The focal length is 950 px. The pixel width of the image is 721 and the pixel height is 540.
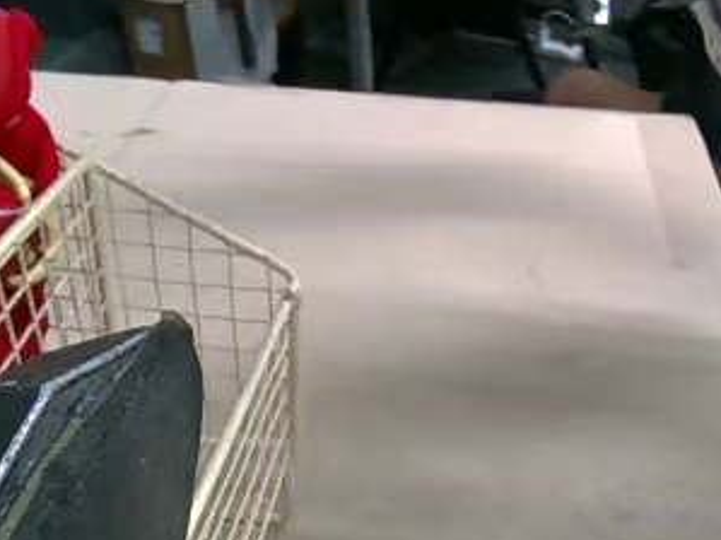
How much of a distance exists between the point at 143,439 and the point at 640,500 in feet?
1.058

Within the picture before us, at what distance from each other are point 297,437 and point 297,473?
0.78 inches

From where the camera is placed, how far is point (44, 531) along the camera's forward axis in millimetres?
63

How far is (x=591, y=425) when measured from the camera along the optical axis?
406 millimetres

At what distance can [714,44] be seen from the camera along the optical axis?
1.384ft

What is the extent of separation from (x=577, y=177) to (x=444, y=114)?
13.7 centimetres

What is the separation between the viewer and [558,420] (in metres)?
0.409

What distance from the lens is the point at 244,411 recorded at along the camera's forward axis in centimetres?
26.1

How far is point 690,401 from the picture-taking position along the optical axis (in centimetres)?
42.0

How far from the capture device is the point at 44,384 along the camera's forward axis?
77mm

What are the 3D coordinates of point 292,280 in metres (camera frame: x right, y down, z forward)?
(-0.021, 0.003, 0.301)

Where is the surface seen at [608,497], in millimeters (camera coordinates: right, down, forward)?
(99, 90, 369)

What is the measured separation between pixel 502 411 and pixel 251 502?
125 millimetres

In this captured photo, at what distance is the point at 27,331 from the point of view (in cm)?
28.6

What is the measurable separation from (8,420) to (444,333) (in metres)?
0.401

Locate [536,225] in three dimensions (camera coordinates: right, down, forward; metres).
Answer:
(0.106, -0.027, 0.562)

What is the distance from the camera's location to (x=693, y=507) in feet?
1.191
